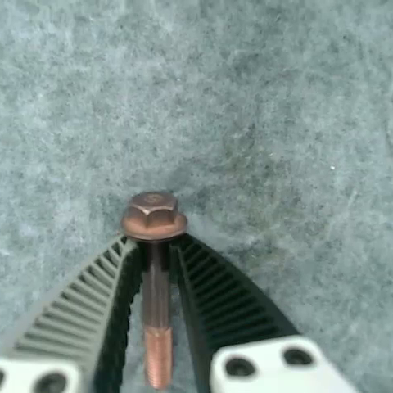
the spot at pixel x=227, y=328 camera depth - 9 centimeters.
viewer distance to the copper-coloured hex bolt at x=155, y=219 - 11 centimeters.
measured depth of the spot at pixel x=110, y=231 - 14 centimeters.
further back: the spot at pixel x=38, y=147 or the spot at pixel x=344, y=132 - The spot at pixel x=344, y=132.
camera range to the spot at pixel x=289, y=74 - 15 centimeters.
